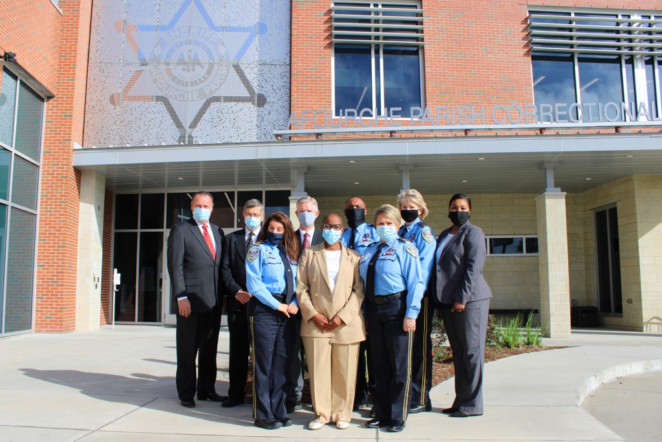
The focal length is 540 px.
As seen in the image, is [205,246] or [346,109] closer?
[205,246]

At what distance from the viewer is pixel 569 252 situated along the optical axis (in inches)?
570

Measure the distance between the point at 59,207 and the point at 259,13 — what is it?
21.5 feet

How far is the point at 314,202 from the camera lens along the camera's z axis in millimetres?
5082

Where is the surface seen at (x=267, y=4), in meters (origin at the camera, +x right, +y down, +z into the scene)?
(-1.56, -5.35, 13.44)

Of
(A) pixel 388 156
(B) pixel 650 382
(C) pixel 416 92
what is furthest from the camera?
(C) pixel 416 92

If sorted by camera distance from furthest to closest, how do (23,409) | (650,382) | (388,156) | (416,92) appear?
1. (416,92)
2. (388,156)
3. (650,382)
4. (23,409)

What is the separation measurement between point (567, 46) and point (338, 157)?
7.22 m

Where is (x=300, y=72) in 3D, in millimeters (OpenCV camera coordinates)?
(-715, -3522, 12914)

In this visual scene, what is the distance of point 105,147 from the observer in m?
11.7

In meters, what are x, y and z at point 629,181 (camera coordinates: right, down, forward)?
(7.07, -0.93, 12.86)

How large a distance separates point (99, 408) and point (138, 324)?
966 cm

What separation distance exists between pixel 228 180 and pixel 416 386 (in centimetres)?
954

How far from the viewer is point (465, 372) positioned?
4684 mm

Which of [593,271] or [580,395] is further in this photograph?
[593,271]

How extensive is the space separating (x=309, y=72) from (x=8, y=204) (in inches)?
276

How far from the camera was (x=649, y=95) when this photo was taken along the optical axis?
44.9ft

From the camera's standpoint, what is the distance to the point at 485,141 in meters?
10.7

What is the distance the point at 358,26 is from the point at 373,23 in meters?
0.46

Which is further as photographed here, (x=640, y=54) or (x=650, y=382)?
(x=640, y=54)

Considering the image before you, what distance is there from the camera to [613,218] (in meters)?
13.7

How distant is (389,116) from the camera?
1309 centimetres

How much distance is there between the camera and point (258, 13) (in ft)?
44.0
